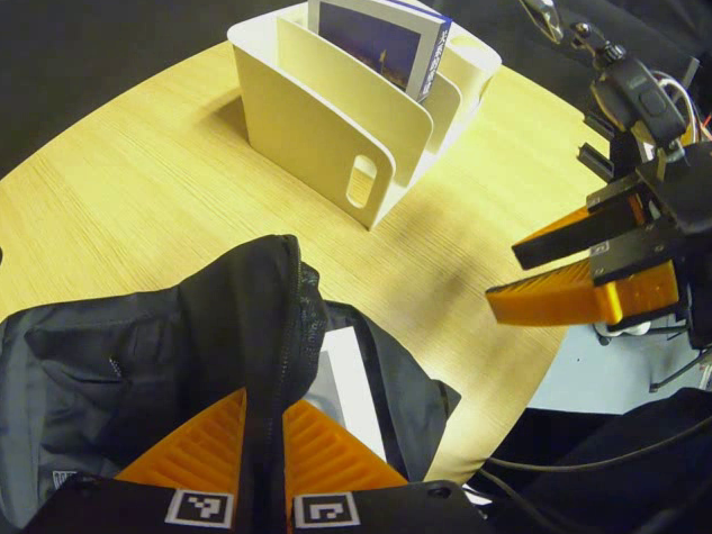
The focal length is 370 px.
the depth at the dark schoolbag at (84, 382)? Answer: 24.3 cm
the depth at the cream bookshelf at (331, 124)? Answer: 33.0 cm
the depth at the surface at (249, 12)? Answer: 52.7 cm
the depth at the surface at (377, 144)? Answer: 31.7 cm
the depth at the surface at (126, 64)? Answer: 41.8 cm
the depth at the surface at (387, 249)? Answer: 44.6 cm
